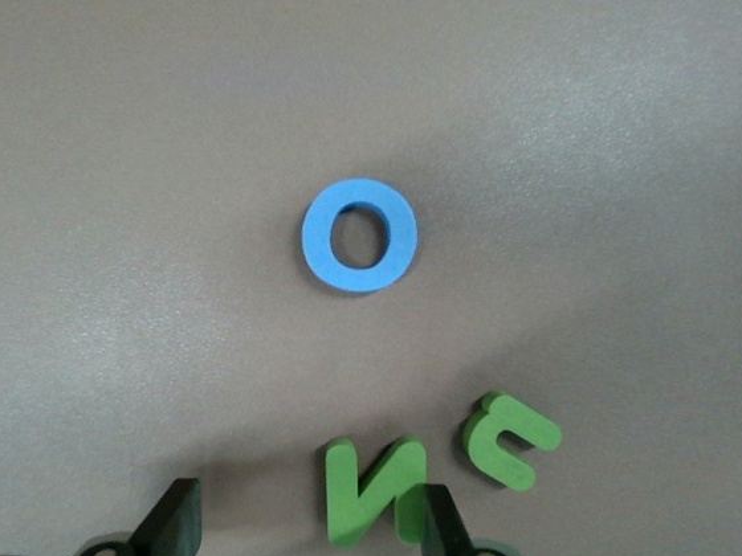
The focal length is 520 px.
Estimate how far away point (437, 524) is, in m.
0.130
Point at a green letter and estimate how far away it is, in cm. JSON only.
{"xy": [354, 510], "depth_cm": 15.2}
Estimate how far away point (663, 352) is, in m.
0.159
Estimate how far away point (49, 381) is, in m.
0.155
